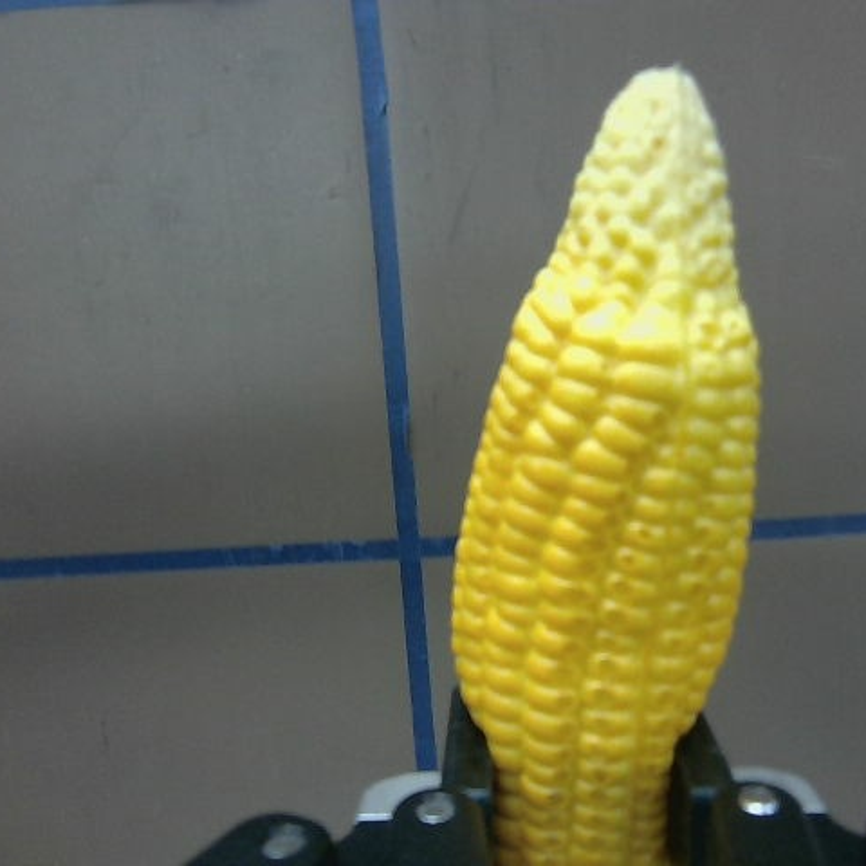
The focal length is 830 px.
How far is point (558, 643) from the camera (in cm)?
11.7
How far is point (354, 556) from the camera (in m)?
0.38
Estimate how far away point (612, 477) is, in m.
0.11
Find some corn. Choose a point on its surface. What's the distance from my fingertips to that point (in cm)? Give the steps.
Where the fingertips would meet: at (569, 735), depth ≈ 16.0 cm
Corn: at (601, 551), depth ≈ 11.5 cm
Ahead = object depth − fingertip depth = 11.5 − 16.0 = -4.5 cm
Right of the fingertips ≈ 0.1 cm
Down from the fingertips ≈ -4.2 cm
Total distance = √(ahead² + right² + down²) = √((-4.5)² + 0.1² + (-4.2)²) = 6.2 cm
